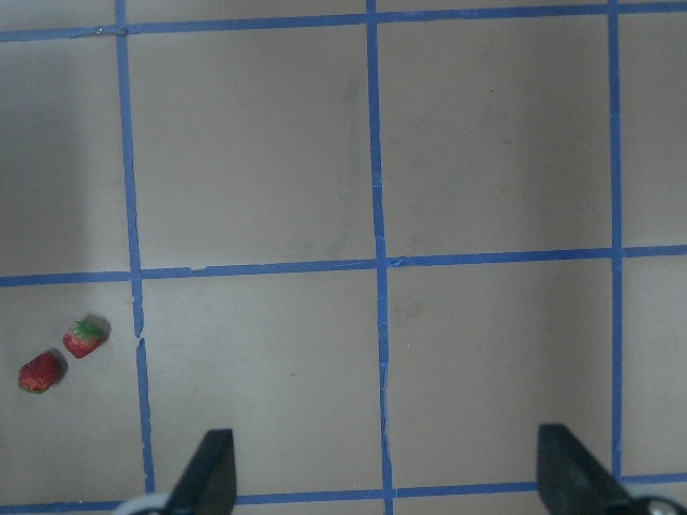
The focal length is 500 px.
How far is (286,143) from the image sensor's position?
48.6 cm

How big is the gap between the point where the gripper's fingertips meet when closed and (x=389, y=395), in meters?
0.355

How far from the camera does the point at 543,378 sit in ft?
1.657

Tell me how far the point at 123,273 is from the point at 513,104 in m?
0.417

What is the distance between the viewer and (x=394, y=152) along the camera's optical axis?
19.21 inches

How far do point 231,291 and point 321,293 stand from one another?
89 millimetres

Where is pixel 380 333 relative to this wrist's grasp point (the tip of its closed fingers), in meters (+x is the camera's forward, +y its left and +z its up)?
(0.340, -0.024, -0.016)

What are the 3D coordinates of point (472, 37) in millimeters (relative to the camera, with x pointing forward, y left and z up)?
(480, -124, 215)

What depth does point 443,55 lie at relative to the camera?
1.580ft

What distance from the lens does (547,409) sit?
507mm

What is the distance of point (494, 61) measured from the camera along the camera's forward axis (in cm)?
48.2

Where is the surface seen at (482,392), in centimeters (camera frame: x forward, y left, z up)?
(50.5, -14.0, -13.5)

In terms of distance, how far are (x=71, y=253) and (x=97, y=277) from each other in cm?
3.4

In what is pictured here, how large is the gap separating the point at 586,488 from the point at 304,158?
41.3cm

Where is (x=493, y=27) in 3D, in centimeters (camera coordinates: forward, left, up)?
(48.0, -14.3, 22.4)

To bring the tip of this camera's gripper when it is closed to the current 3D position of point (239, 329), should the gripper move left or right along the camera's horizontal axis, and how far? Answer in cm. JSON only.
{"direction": "left", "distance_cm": 11.7}

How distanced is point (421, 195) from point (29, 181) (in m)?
0.383

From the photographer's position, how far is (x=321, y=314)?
0.498m

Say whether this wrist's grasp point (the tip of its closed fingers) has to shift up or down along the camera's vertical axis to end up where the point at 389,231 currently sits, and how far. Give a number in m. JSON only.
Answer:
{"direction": "up", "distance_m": 0.086}

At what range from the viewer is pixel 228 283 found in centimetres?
49.5

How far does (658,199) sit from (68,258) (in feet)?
1.926

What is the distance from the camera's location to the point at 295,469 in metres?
0.508
